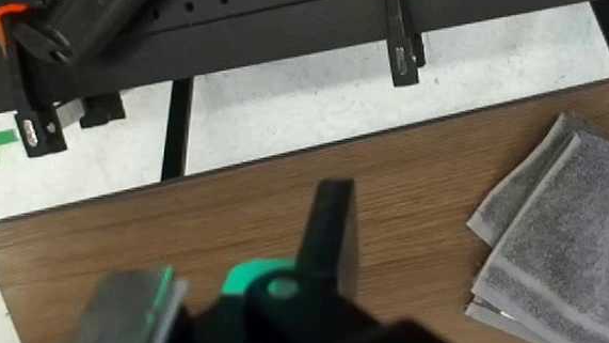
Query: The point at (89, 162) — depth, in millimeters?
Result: 1464
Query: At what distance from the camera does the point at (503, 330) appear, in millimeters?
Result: 668
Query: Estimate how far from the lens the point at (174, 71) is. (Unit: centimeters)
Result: 66.0
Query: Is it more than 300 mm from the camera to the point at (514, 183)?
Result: yes
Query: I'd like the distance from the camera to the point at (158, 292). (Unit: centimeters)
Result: 11.6
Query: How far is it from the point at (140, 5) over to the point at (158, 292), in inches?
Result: 21.2
